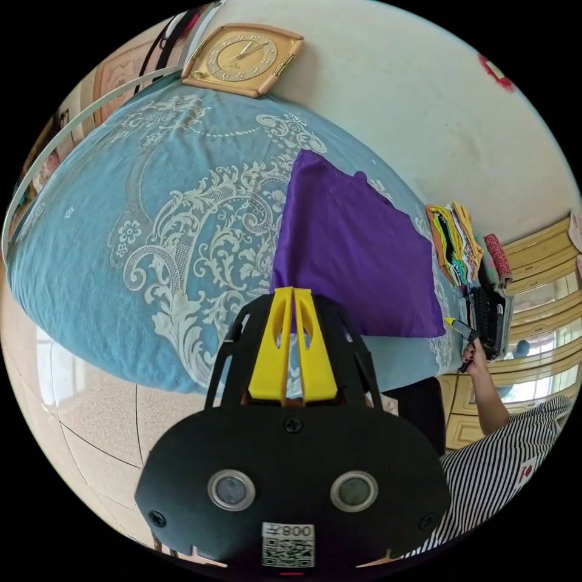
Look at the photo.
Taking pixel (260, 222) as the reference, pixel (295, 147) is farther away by 10.1 cm.
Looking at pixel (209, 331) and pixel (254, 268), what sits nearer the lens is pixel (209, 331).
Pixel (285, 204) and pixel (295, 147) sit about 26.5 cm from each other.
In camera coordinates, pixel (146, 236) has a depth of 19.4 cm.
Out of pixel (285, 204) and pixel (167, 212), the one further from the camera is pixel (285, 204).
